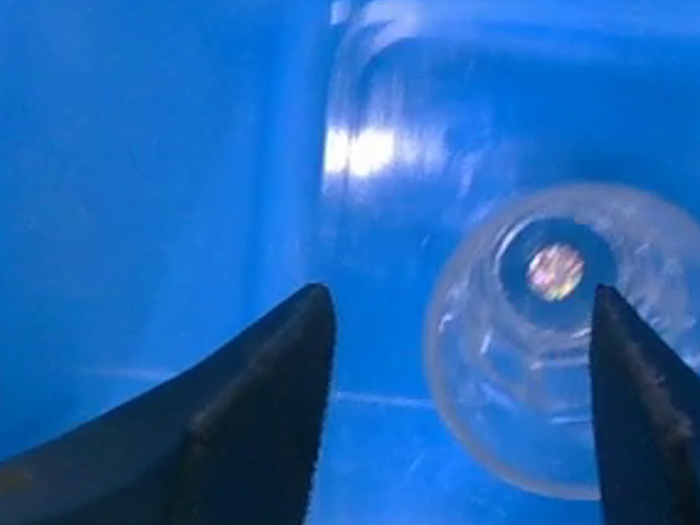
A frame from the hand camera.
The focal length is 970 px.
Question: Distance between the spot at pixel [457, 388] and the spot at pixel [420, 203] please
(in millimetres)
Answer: 52

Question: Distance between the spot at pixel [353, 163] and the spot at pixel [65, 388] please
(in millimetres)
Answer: 118

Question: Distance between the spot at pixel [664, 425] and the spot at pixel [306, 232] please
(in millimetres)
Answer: 181

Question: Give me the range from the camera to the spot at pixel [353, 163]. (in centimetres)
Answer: 25.9

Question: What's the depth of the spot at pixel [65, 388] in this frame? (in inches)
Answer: 6.3

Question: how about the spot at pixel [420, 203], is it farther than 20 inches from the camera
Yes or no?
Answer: No.

